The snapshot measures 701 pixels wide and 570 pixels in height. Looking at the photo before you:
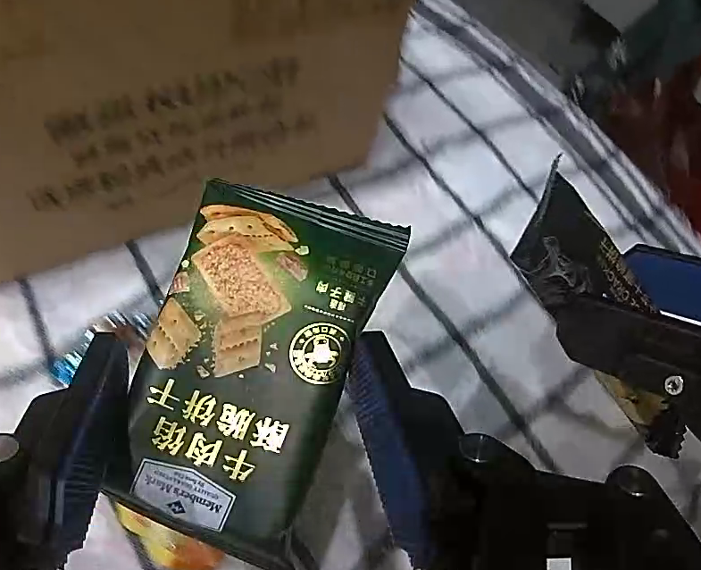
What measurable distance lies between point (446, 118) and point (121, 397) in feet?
0.981

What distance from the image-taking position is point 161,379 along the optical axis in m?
0.112

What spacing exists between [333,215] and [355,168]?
178 millimetres

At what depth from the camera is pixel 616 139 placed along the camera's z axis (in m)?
0.522

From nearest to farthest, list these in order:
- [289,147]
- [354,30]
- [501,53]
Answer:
[354,30] < [289,147] < [501,53]

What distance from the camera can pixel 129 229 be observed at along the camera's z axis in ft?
0.787

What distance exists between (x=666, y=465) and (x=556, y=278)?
0.641ft

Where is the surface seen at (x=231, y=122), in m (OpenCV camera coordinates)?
(-0.049, -0.067, 0.217)

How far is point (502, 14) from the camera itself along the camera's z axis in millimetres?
1878

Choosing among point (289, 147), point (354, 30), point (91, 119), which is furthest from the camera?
point (289, 147)

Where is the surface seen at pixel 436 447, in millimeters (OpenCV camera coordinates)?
(15, 28, 91)

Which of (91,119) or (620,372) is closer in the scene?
(620,372)

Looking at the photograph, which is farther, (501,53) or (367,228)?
(501,53)

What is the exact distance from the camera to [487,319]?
277 millimetres

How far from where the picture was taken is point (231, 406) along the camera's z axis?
0.113 m

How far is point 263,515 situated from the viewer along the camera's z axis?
0.107 metres

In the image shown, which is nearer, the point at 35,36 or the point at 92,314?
the point at 35,36

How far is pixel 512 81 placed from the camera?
0.391 m

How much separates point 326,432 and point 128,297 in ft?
0.520

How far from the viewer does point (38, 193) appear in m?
0.188

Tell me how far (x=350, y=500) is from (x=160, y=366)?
0.436ft

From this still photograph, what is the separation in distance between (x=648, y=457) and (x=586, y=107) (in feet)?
1.372

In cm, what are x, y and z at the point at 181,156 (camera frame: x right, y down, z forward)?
(-7.0, -5.4, 21.8)
